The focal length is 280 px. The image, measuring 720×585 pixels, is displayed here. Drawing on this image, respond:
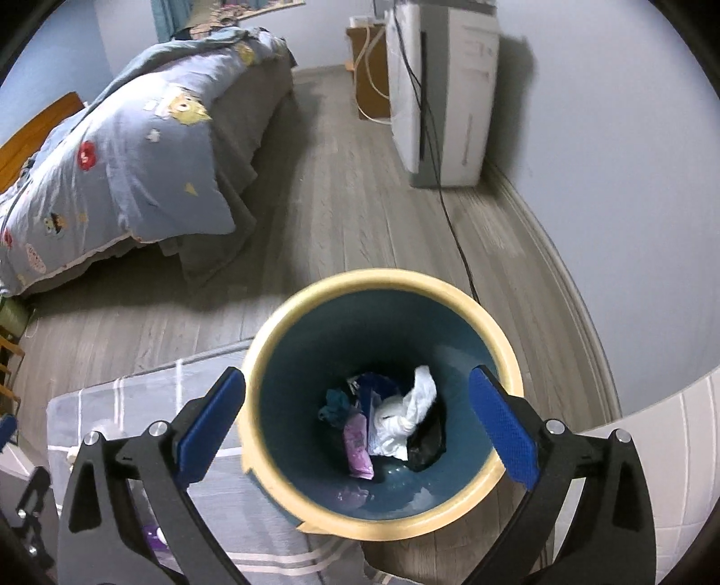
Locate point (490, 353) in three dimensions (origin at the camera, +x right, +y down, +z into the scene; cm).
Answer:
(12.9, 5.7, 24.1)

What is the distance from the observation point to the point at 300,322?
28.3 cm

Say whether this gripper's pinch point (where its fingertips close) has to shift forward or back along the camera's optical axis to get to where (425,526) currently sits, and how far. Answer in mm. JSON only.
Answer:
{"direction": "forward", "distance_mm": 23}

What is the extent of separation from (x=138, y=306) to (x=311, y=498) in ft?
2.539

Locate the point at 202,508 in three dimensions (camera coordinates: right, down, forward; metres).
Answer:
(-0.158, 0.220, 0.187)

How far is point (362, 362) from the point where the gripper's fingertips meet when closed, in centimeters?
29.2

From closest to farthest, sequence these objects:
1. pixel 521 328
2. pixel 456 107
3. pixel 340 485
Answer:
pixel 340 485
pixel 521 328
pixel 456 107

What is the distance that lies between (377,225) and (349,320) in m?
0.452

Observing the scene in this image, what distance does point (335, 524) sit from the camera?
0.159m

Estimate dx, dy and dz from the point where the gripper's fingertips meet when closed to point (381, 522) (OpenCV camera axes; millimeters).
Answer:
(19, 142, 33)

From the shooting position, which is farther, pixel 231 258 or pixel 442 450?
pixel 231 258

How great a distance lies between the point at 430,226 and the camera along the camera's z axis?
0.697 m

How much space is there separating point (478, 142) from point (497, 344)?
685 mm

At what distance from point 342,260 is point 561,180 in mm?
557

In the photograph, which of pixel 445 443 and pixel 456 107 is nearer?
pixel 445 443

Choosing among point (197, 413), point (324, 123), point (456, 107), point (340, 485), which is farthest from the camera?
point (324, 123)

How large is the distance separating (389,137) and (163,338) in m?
1.097

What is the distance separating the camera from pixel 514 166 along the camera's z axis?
2.054 feet

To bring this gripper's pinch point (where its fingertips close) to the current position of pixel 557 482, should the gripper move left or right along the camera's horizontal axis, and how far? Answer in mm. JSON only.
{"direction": "right", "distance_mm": 47}

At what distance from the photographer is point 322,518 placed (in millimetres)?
162

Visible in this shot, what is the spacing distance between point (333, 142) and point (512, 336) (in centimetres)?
99.0

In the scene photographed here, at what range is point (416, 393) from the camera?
343 mm

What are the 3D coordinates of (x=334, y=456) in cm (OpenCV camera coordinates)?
(-3.5, 25.5, 38.2)

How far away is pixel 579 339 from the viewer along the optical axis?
444 mm

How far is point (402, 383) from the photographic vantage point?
432mm

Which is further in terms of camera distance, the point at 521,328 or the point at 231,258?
the point at 231,258

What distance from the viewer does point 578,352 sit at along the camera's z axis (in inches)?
17.53
